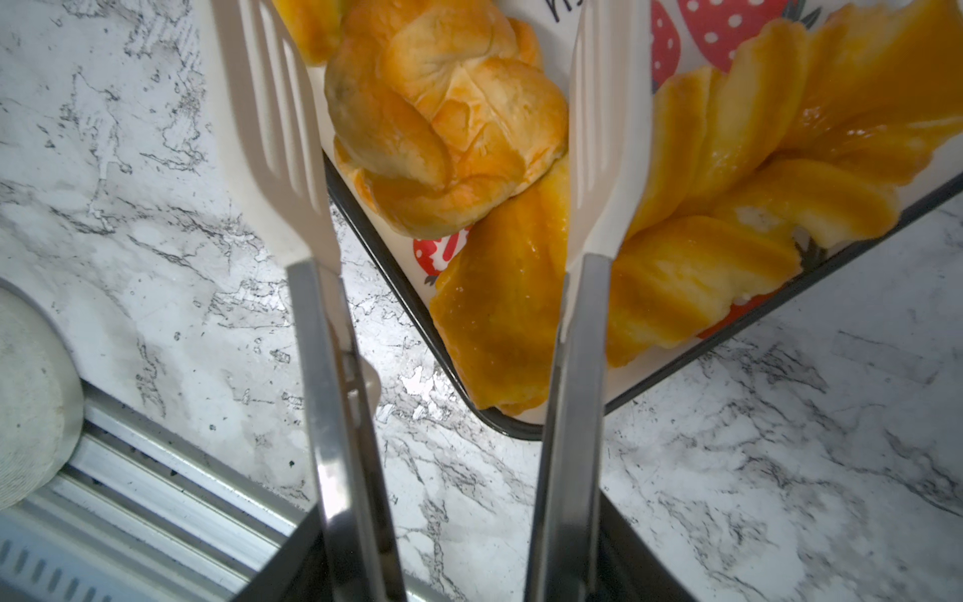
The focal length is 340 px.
<question>Which vertical adjustment, up or down in the camera picture, aims the jaws straight at the roll at pixel 443,119?</question>
<answer>The answer is up.</answer>
<question>Still short of the roll at pixel 443,119 after the jaws advance 4 cm straight ahead?</question>
<answer>yes</answer>
